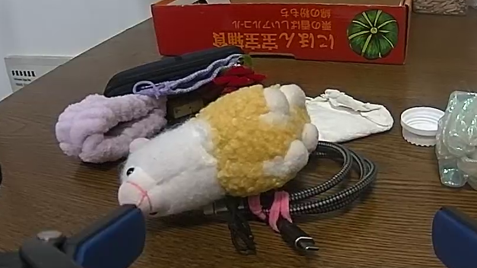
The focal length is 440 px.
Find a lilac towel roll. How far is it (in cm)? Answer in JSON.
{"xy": [96, 128], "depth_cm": 31.5}
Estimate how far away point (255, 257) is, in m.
0.242
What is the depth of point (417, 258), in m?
0.232
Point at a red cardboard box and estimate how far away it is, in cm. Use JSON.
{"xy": [353, 18], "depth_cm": 49.2}
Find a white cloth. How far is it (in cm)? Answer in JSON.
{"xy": [340, 117], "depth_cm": 36.9}
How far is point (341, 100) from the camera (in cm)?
38.3
